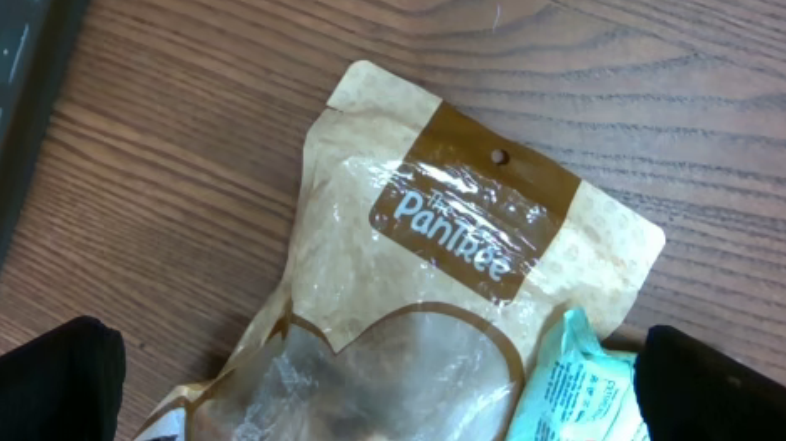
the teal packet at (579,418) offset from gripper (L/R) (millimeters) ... right: 78
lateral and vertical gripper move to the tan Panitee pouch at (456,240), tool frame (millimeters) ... right: 34 / down: 56
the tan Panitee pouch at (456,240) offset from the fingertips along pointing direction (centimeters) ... 11.4
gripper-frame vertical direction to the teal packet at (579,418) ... down
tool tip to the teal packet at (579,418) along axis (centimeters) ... 7.0
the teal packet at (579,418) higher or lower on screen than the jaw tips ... lower
